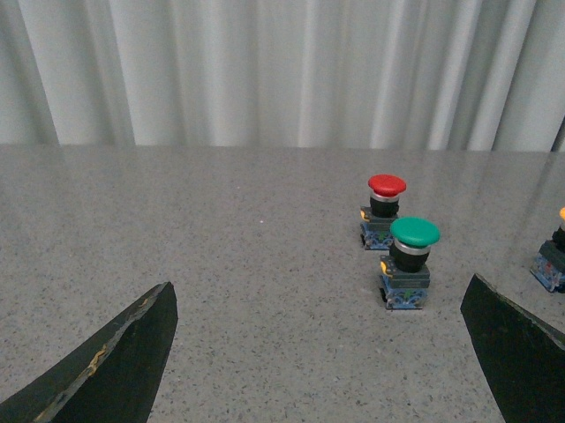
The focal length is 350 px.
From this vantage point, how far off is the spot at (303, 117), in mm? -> 656 mm
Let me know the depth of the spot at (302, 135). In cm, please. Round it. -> 67 cm
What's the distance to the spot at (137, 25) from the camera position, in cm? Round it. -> 58 cm
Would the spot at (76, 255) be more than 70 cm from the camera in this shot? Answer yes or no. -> no
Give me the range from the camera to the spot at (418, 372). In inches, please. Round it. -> 10 in
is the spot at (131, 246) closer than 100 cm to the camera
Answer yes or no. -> yes
